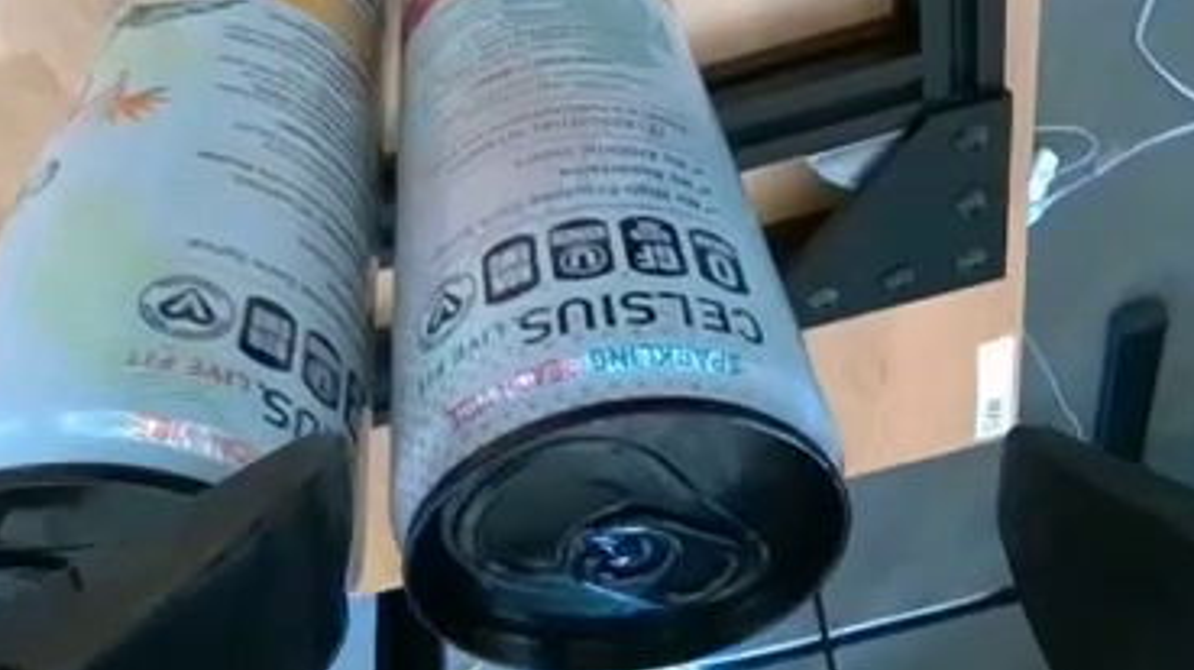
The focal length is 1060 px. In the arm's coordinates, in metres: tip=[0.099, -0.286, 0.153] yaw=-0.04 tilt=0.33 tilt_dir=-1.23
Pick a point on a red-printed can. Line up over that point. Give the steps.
Red-printed can: pixel (587, 292)
Going straight down, the gripper lands at: (663, 457)
Error right in the picture ≈ -0.006 m
Error up in the picture ≈ 0.011 m
Picture right, in the arm's axes = (cos(yaw), sin(yaw)) = (cos(-0.04), sin(-0.04)) = (0.999, -0.040)
Picture up, in the arm's axes = (-sin(yaw), cos(yaw)) = (0.040, 0.999)
Move = error right × picture right + error up × picture up = -0.006 × (0.999, -0.040) + 0.011 × (0.040, 0.999) = (-0.006, 0.011) m
Target = tip + move = (0.099, -0.286) + (-0.006, 0.011) = (0.093, -0.275) m
Distance to move = √((-0.006)² + 0.011²) = 0.013 m
Already lined up (within 0.02 m)? 0.013 < 0.02, so yes
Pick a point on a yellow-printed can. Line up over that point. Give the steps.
Yellow-printed can: pixel (166, 292)
Going straight down, the gripper lands at: (663, 457)
Error right in the picture ≈ -0.057 m
Error up in the picture ≈ 0.003 m
Picture right, in the arm's axes = (cos(yaw), sin(yaw)) = (cos(-0.04), sin(-0.04)) = (0.999, -0.040)
Picture up, in the arm's axes = (-sin(yaw), cos(yaw)) = (0.040, 0.999)
Move = error right × picture right + error up × picture up = -0.057 × (0.999, -0.040) + 0.003 × (0.040, 0.999) = (-0.057, 0.005) m
Target = tip + move = (0.099, -0.286) + (-0.057, 0.005) = (0.042, -0.281) m
Distance to move = √((-0.057)² + 0.005²) = 0.057 m
Already lined up (within 0.02 m)? 0.057 ≥ 0.02, so no
